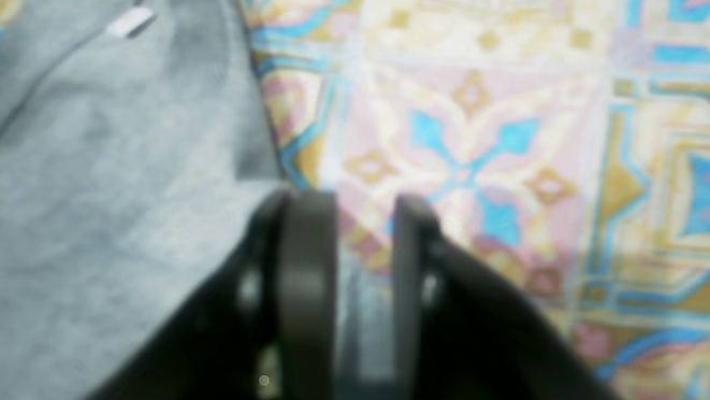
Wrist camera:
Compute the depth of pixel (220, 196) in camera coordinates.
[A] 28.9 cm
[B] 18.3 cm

[B] 18.3 cm

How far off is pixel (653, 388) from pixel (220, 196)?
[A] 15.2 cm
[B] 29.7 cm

[A] 15.2 cm

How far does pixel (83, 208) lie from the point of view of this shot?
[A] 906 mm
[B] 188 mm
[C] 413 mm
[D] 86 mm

[B] 188 mm

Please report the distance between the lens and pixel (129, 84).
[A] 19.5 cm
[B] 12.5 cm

[A] 19.5 cm

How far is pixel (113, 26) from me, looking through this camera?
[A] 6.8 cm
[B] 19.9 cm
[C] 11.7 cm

[B] 19.9 cm

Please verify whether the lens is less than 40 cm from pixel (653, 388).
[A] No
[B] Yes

[B] Yes

